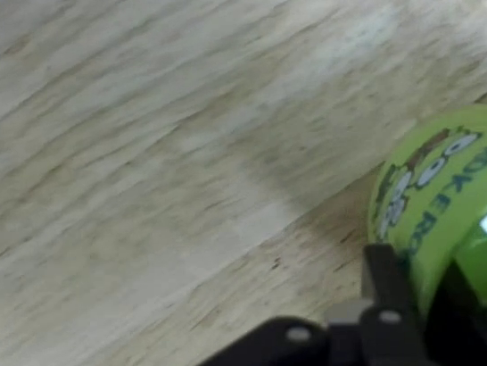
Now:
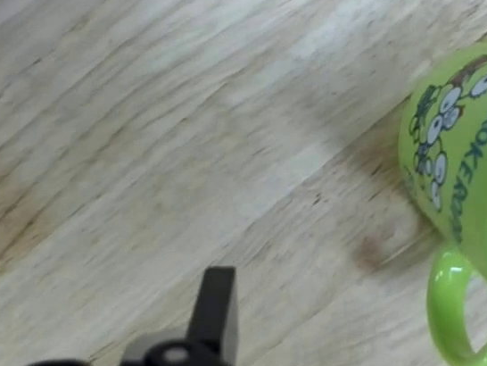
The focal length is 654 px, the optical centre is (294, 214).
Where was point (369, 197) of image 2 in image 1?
[336, 267]
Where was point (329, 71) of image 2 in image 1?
[299, 123]
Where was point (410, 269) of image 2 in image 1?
hidden
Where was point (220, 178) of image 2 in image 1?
[167, 231]
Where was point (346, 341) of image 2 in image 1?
out of view
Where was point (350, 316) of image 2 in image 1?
out of view
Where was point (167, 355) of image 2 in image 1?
on the gripper
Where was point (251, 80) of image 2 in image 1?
[209, 126]
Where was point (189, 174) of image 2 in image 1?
[132, 224]
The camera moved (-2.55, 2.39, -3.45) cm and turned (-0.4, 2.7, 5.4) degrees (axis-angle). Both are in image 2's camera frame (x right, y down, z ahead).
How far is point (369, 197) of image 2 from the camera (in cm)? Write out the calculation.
Match in image 1: (336, 267)
Lens distortion: small
With the camera's turn undone = (336, 267) rotated by (0.4, -2.7, -5.4) degrees = (310, 260)
Shift in y = 260 - 197 = 63 px
Pixels from centre = 260 - 214 = 46 px
Depth = (focal length * move down - pixels from centre * move ahead) / shift = (654 * 2.39 - 46 * (-3.45)) / 63 = (1563.06 - (-158.7)) / 63 = 1721.76 / 63 = 27.3 cm
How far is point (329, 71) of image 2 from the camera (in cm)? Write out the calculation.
Match in image 1: (299, 123)
Lens distortion: small
With the camera's turn undone = (299, 123) rotated by (0.4, -2.7, -5.4) degrees = (259, 120)
Shift in x = 259 - 329 = -70 px
Pixels from centre = 259 - 294 = -35 px
Depth = (focal length * move right - pixels from centre * move ahead) / shift = (654 * (-2.55) - (-35) * (-3.45)) / (-70) = (-1667.7 - 120.75) / (-70) = -1788.45 / (-70) = 25.5 cm
